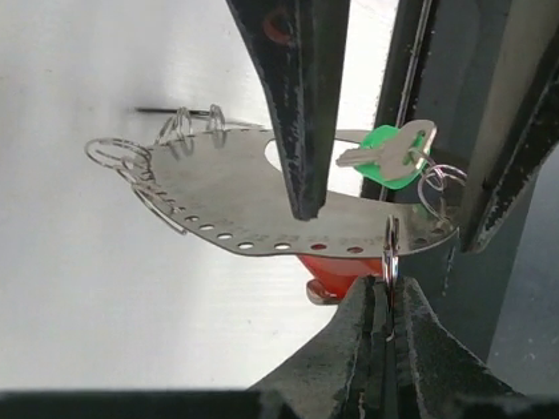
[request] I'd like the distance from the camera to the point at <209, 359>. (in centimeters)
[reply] I'd say 41 centimeters.
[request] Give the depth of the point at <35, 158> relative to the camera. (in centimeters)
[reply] Roughly 35 centimeters from the viewpoint.
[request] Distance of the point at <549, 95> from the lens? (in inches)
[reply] Its depth is about 3 inches.
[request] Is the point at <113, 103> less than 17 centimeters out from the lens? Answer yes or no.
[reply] No
